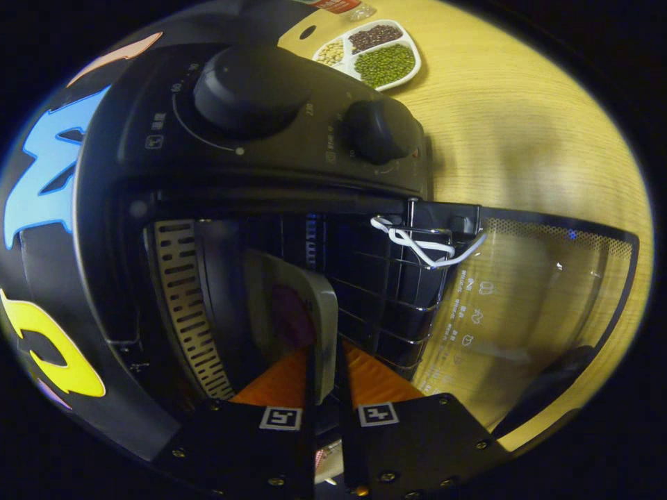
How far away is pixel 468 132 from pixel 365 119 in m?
0.10

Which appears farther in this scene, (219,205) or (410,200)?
(410,200)

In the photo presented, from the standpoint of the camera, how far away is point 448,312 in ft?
0.51

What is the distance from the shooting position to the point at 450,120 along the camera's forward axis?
0.13 metres

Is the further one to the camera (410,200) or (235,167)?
(410,200)

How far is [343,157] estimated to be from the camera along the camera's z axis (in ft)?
0.29

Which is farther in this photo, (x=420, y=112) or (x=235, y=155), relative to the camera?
(x=420, y=112)

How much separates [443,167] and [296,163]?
126 millimetres

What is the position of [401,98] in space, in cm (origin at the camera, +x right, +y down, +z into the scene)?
(6.5, -15.5, 15.1)

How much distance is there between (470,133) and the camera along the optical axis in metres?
0.12

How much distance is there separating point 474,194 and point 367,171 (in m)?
0.09

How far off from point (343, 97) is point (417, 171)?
0.07 meters

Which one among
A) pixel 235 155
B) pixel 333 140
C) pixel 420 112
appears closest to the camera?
pixel 235 155

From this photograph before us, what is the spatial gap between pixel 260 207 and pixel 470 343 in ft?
0.60

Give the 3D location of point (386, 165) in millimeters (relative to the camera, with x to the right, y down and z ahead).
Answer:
(29, -50, 108)

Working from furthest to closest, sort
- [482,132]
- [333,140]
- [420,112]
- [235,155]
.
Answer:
[420,112], [482,132], [333,140], [235,155]

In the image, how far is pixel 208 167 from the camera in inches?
2.09

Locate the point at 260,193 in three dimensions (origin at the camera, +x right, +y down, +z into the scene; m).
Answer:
(-0.026, -0.023, 0.074)

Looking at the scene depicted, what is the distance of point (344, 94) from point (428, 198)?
0.11m

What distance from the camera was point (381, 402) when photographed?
0.07m

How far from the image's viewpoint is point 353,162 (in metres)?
0.09

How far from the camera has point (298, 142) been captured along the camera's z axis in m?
0.07

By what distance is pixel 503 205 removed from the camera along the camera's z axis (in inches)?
4.57
